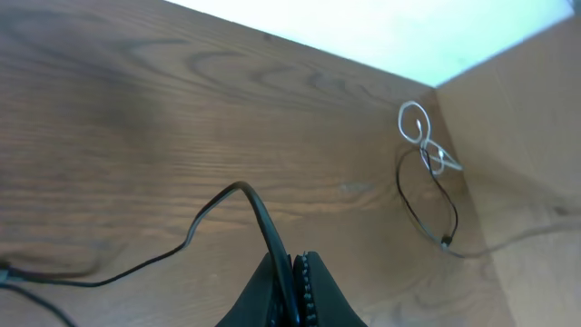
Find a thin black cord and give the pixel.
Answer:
(213,204)

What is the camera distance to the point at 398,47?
70.2cm

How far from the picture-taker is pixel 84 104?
0.334 metres

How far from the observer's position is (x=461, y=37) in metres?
0.717

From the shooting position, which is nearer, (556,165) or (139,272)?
(139,272)

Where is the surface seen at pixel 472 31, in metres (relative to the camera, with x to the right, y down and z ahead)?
(0.429, -0.316, 0.697)

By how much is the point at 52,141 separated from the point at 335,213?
40.3cm

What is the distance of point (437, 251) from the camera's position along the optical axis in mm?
670

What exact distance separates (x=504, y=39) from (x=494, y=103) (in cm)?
16.5

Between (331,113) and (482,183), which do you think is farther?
(482,183)

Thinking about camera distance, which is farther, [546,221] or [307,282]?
[546,221]

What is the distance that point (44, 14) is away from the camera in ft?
1.109

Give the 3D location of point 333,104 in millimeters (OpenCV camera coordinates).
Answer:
(84, -123, 609)

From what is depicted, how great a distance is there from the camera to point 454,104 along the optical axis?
90.1 cm

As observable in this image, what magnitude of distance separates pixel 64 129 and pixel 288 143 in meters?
0.303

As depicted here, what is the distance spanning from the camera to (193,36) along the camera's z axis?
1.490ft

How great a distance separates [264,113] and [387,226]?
33.0 cm

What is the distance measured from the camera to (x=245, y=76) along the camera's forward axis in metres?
0.491
